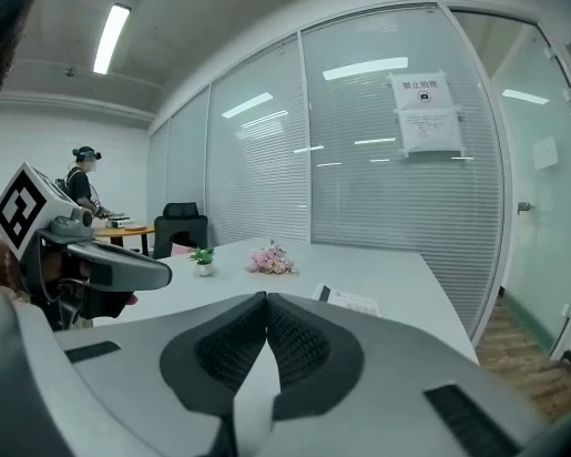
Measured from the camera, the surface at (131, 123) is 2271 mm away.
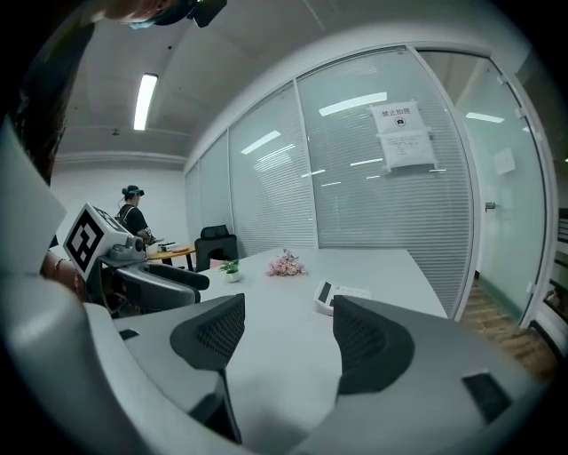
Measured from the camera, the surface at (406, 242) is 705 mm away.
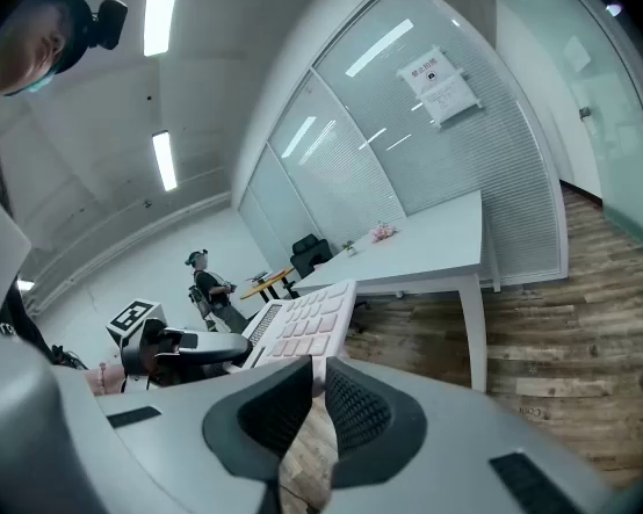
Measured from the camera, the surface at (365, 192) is 1631 mm away.
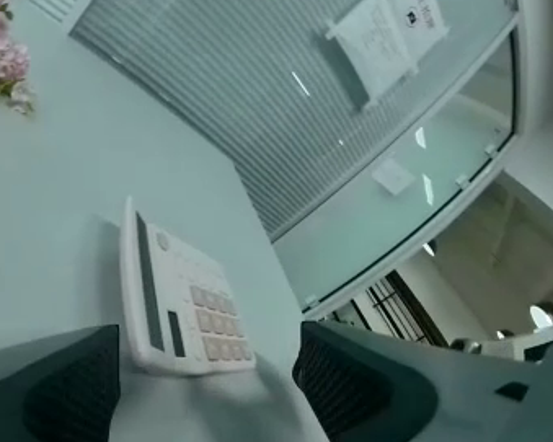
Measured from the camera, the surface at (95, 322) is 125 mm away.
